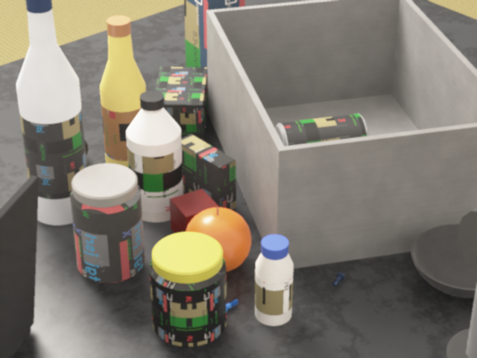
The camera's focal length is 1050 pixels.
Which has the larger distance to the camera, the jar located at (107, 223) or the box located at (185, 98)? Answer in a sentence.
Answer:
It's the box.
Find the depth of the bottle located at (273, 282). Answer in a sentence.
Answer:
It's 1.15m away.
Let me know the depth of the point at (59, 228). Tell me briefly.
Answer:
1.34m.
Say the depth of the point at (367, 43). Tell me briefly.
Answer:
1.58m.
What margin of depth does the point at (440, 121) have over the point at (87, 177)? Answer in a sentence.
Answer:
It's 0.25m deeper.
